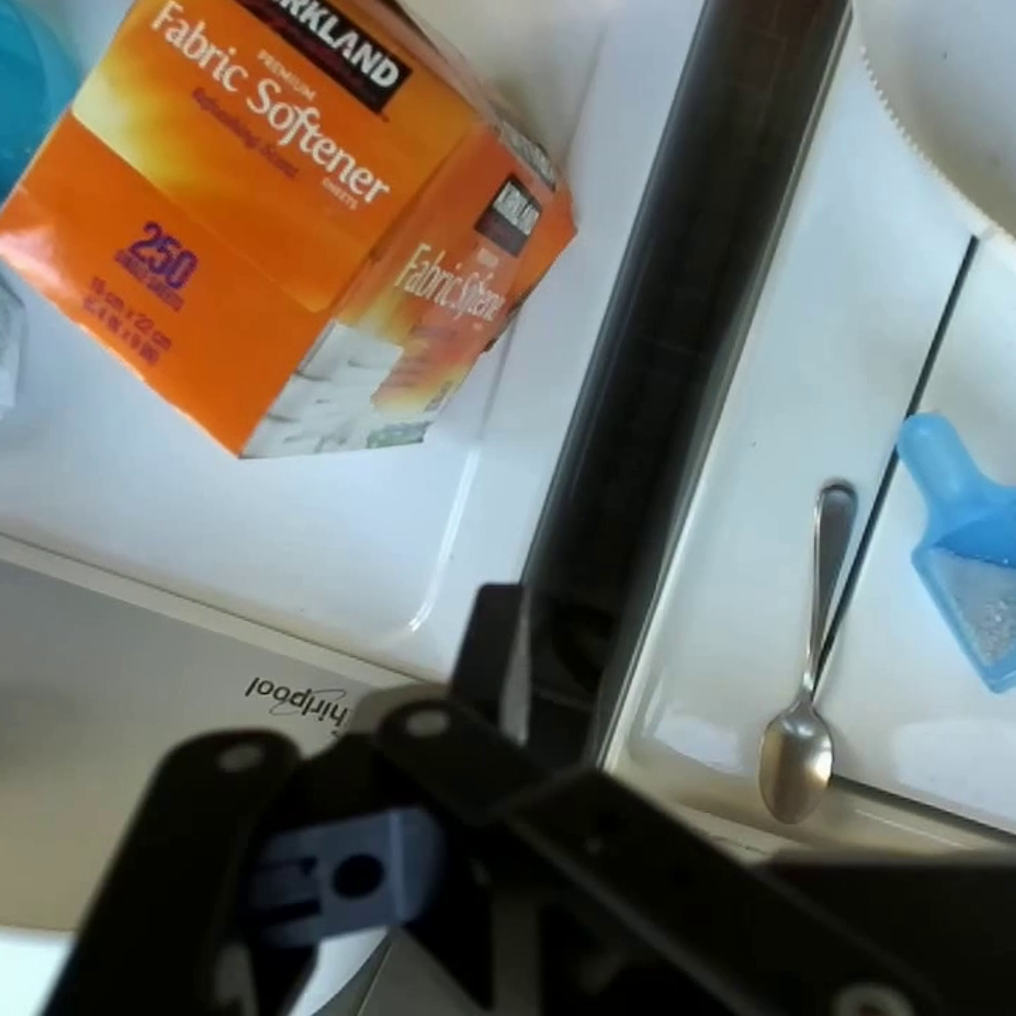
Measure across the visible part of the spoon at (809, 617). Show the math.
Actual size ~ 16.3 cm
Edges: (790, 823), (822, 490)
Size in pixels = sqrt((822 - 790)**2 + (823 - 490)**2) = 335 px
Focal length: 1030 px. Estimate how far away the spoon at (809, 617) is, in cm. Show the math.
Depth = focal length * actual size / size in pixels = 1030 * 16.3 / 335 = 50.1 cm
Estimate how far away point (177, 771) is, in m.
0.105
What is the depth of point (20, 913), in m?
0.349
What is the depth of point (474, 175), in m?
0.320
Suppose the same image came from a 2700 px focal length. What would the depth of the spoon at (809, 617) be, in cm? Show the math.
Depth = focal length * actual size / size in pixels = 2700 * 16.3 / 335 = 131.4 cm
